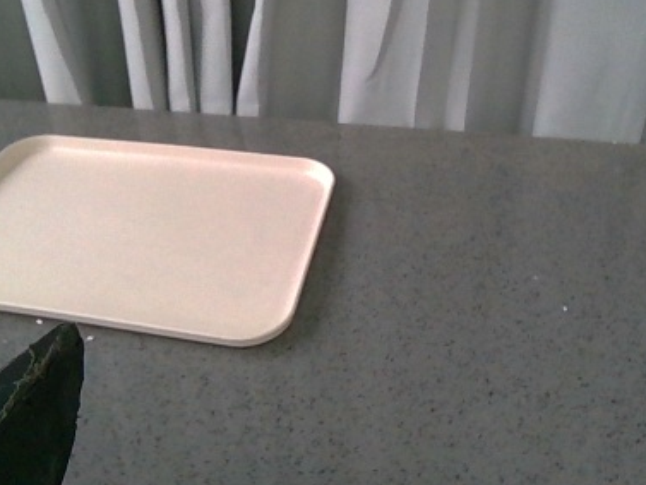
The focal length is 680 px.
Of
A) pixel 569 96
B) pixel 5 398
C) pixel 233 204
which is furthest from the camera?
pixel 569 96

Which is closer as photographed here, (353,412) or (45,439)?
(45,439)

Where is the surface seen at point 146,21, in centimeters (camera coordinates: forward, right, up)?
(65.2, -17.3, 21.7)

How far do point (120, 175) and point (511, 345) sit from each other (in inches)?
14.36

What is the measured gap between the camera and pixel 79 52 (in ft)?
2.32

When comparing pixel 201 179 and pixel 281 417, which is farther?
pixel 201 179

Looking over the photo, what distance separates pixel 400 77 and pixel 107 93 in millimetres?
329

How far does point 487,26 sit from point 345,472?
419mm

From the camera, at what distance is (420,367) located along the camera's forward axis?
1.385ft

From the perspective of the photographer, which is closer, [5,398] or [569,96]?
[5,398]

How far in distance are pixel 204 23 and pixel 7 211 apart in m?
0.25

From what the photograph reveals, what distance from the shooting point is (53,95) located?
2.410 ft

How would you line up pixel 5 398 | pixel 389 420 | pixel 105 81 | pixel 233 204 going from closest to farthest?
pixel 5 398
pixel 389 420
pixel 233 204
pixel 105 81

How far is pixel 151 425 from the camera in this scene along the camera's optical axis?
38.7cm

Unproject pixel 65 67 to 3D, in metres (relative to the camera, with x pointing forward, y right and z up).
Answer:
(0.705, -0.273, 0.185)

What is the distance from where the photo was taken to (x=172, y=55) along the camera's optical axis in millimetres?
671

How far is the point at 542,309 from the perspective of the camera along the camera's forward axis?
46.6cm

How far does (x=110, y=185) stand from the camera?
59.1cm

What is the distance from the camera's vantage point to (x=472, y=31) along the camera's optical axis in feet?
1.99

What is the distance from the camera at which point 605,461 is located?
0.37 m

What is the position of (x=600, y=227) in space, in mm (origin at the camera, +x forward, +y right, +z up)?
(544, 220, 13)

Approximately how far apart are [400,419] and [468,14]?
37.6cm

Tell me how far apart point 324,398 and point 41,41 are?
1.668ft
